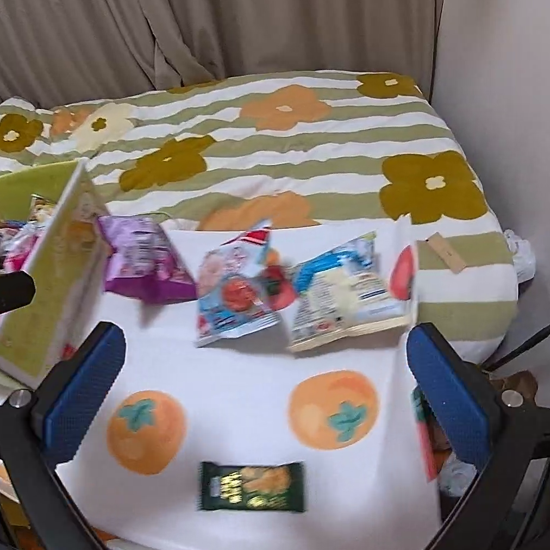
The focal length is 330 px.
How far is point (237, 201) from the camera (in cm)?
78.8
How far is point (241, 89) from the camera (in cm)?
116.4
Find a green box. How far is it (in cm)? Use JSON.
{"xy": [45, 295], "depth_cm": 33.4}
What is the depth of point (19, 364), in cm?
27.3
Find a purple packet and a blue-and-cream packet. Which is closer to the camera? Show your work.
Purple packet: at (143, 262), depth ≈ 36.6 cm
Blue-and-cream packet: at (344, 289), depth ≈ 31.5 cm
Comparison: 31.5 < 36.6
Closer to the camera: blue-and-cream packet
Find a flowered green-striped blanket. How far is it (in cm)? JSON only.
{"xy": [263, 143], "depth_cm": 94.2}
